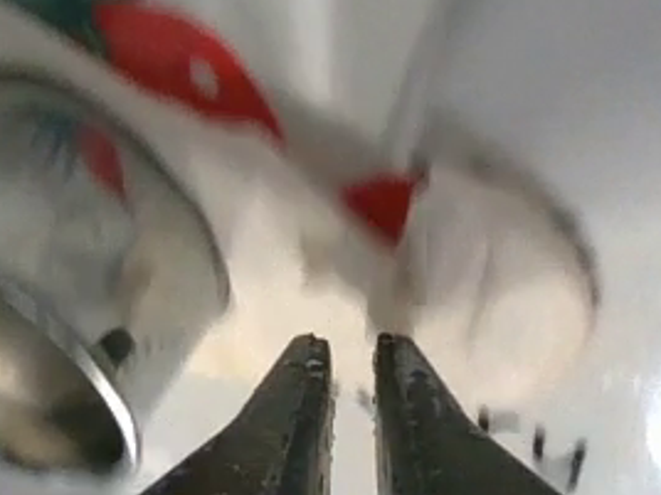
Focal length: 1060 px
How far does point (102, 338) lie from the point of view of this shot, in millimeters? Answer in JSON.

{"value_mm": 144}

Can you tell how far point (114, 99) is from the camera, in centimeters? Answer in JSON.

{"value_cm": 15.0}

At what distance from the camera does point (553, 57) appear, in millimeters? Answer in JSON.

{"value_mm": 118}

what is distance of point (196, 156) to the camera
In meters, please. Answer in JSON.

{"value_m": 0.150}

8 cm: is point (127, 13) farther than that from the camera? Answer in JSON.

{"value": true}

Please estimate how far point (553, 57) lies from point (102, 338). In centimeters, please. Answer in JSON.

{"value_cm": 7.0}

